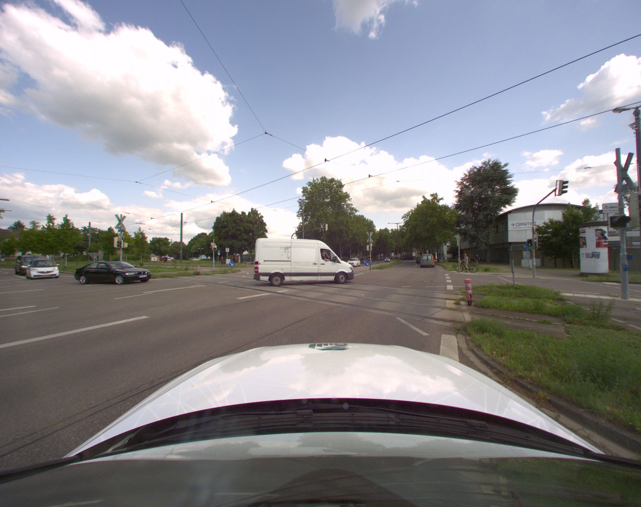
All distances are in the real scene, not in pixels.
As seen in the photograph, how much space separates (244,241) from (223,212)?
27.7ft

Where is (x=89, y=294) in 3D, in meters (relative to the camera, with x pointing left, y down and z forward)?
(9.90, 1.77, 10.07)

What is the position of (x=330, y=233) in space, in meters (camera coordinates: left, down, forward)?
(-1.20, -4.01, 52.17)

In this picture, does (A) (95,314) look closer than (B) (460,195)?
Yes

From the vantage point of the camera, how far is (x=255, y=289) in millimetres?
11664

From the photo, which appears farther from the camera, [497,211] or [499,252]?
[499,252]

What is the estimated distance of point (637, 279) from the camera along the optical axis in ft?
46.3

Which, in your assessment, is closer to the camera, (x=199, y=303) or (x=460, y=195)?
(x=199, y=303)

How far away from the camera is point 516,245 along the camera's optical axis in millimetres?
40336

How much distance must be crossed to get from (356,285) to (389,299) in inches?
181

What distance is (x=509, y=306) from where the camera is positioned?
6850mm

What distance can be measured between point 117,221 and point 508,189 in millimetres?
52886

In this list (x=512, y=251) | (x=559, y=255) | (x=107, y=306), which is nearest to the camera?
(x=107, y=306)

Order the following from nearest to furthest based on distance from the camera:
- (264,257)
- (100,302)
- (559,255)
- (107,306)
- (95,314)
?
(95,314)
(107,306)
(100,302)
(264,257)
(559,255)

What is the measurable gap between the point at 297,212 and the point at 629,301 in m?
49.5

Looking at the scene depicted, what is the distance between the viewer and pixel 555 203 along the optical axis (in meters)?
37.4

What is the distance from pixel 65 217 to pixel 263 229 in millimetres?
32755

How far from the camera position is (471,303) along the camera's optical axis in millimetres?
7526

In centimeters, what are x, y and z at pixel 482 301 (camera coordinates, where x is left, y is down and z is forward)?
(-483, 149, 739)

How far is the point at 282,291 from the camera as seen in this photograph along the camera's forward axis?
1056cm

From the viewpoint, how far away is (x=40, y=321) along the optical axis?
5.68m

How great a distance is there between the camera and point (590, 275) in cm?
1558

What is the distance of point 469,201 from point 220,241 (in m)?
48.7
